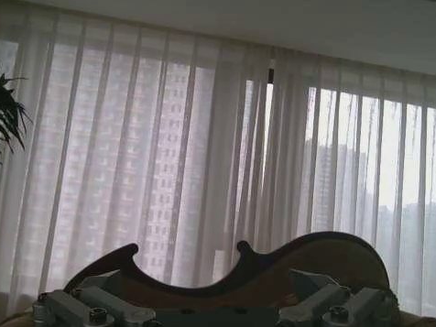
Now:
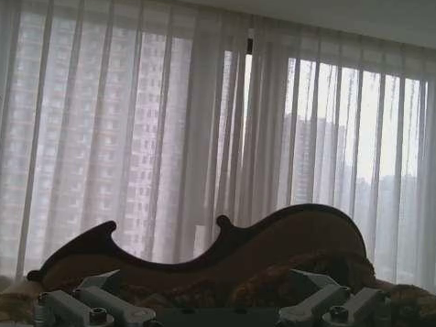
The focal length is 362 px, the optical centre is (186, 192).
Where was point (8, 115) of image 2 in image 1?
[38, 139]
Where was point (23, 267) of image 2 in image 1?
[45, 286]
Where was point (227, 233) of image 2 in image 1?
[247, 258]
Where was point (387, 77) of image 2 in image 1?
[409, 106]
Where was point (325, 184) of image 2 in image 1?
[346, 212]
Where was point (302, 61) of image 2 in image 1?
[323, 91]
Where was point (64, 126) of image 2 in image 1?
[87, 150]
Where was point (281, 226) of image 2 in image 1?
[301, 253]
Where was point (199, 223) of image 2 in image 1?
[218, 248]
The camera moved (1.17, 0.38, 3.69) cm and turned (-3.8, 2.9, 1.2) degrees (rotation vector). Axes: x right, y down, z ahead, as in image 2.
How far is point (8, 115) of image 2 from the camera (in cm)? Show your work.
Same point in image 1: (38, 139)
Lens distortion: small
With the camera's turn undone = (38, 139) rotated by (3.8, -2.9, -1.2) degrees = (13, 116)
Parallax in x = 13 - 8 = 5 px, too small to triangulate
Estimated depth ≈ 214.4 cm
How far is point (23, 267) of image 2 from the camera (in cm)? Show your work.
Same point in image 1: (45, 286)
Lens distortion: small
With the camera's turn undone = (45, 286) rotated by (3.8, -2.9, -1.2) degrees = (28, 266)
Parallax in x = 28 - 23 = 5 px, too small to triangulate
Estimated depth ≈ 212.5 cm
